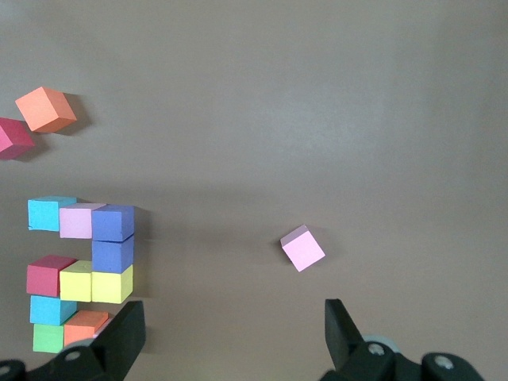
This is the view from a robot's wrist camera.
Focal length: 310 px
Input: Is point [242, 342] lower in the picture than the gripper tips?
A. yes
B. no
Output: A
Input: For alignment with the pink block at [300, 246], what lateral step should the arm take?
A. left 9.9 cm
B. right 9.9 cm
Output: B
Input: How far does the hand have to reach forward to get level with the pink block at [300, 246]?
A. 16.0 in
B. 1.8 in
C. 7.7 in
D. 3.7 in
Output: A
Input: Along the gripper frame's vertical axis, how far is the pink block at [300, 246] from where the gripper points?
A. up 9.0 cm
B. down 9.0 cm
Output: B
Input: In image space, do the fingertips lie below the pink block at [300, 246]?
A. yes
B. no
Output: A
